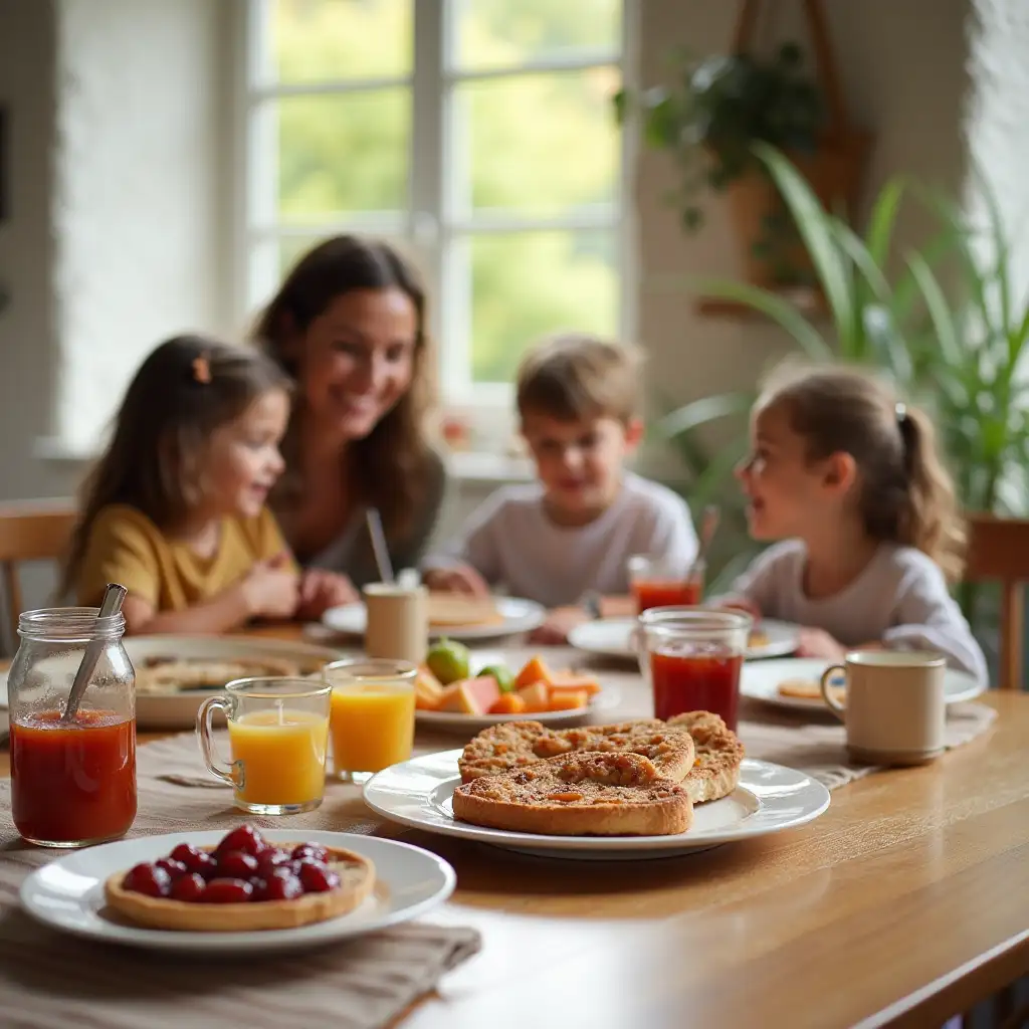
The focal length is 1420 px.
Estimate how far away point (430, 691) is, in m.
1.580
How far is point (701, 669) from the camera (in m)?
1.526
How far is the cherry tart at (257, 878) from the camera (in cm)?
88.7
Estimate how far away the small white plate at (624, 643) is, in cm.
207.2
